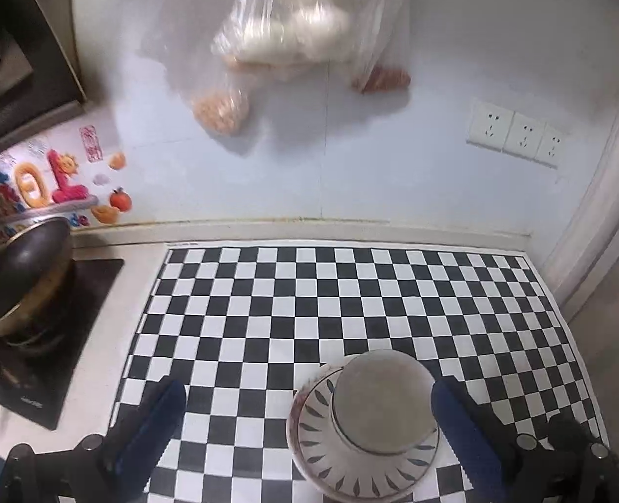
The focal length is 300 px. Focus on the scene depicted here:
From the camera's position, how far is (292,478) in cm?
31.5

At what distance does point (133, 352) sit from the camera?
0.448 m

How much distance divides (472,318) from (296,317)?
340 mm

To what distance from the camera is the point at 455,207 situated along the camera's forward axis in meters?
0.631

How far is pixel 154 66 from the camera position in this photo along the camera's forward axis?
0.418 metres

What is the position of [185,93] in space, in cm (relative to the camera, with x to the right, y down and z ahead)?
(-21.5, -28.5, 45.3)

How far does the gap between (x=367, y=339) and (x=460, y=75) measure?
505 mm

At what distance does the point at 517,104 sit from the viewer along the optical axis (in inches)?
17.65

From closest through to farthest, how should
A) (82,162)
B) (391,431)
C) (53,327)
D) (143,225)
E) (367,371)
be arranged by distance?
(391,431)
(367,371)
(53,327)
(82,162)
(143,225)

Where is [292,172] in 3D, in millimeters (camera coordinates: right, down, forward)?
(-34, -156, 589)

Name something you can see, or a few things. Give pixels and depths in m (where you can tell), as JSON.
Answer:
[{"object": "dark wok", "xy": [19, 275]}, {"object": "leaf-patterned plate", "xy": [354, 472], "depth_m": 0.300}, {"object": "white bowl", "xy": [381, 408], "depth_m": 0.283}, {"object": "checkered mat", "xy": [329, 299], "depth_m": 0.547}]

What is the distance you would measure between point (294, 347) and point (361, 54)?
1.523 feet

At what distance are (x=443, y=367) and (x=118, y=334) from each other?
0.588 meters

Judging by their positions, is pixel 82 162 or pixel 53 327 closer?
pixel 53 327

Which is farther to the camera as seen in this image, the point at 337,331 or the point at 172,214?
the point at 172,214

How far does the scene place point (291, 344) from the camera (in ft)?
1.565

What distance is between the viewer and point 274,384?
1.384ft

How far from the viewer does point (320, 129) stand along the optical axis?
1.720 feet
